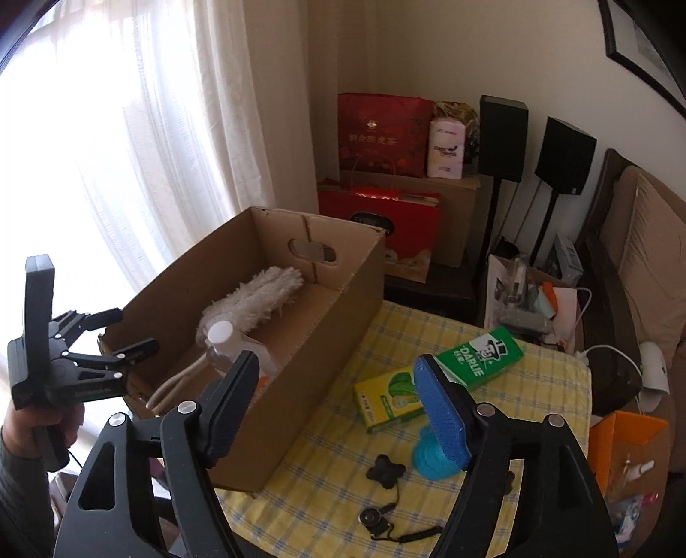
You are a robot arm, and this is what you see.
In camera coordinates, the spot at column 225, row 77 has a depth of 26.0 centimeters.
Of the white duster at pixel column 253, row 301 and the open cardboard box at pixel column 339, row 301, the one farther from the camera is the white duster.
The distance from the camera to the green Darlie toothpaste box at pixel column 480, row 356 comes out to 29.4 centimeters.
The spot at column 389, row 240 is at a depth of 65.9 centimeters.
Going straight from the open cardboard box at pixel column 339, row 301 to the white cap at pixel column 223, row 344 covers 12.0 centimeters.
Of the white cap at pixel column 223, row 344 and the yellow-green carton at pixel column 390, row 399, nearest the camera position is the white cap.
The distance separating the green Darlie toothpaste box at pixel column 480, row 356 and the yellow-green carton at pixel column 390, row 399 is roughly 13.3 centimeters.
